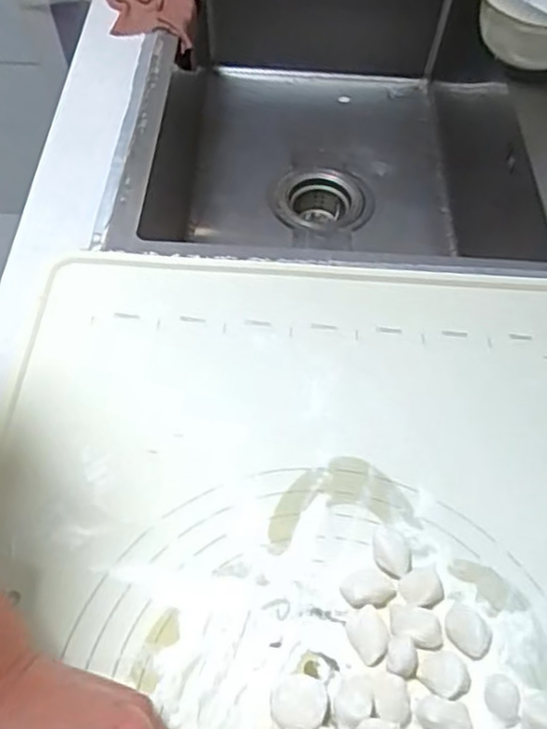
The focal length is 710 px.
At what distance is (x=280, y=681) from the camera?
0.40 meters

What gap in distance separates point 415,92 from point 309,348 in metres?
0.63

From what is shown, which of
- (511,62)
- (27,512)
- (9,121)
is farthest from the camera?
(9,121)

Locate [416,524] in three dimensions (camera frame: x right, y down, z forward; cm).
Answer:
(8.9, 10.0, 45.7)

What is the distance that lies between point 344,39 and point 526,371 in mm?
762

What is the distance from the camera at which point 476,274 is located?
0.57 meters

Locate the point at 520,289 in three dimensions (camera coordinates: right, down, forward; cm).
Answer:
(19.6, -6.0, 56.5)

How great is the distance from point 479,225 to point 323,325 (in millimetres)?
455

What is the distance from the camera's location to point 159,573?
0.43 metres

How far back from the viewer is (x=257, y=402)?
50.5 cm

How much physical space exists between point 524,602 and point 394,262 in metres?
0.28

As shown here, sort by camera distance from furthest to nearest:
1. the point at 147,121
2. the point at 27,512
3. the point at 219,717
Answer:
1. the point at 147,121
2. the point at 27,512
3. the point at 219,717

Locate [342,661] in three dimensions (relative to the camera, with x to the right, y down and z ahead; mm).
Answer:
(38, 164, 411)

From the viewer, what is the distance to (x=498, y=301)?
1.835 ft

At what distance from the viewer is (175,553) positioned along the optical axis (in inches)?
17.35

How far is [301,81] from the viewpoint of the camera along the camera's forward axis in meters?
1.01

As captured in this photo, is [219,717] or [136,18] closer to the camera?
[219,717]

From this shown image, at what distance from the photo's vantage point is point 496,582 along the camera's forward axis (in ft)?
1.44

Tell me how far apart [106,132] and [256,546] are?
42.9 cm

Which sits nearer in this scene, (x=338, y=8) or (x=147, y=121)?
(x=147, y=121)

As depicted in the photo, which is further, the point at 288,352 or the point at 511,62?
the point at 511,62

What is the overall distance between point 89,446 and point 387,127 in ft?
2.25

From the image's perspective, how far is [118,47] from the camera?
0.74 meters
